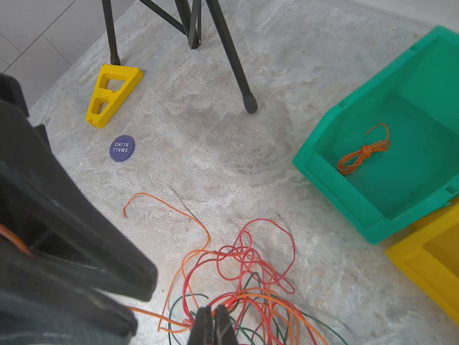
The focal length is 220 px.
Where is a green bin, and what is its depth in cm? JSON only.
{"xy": [451, 97], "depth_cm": 24.6}
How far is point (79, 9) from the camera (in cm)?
53.6
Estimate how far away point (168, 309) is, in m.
0.292
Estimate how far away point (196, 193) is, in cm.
33.4
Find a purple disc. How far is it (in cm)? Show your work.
Pixel: (122, 146)
Opposite edges: (112, 158), (132, 138)
Apparent span = √((132 - 112)² + (158 - 138)²) = 28 px
Real span ≈ 4.9 cm
Depth = focal length · real span / apparent span = 220 · 4.9 / 28 = 38.5 cm
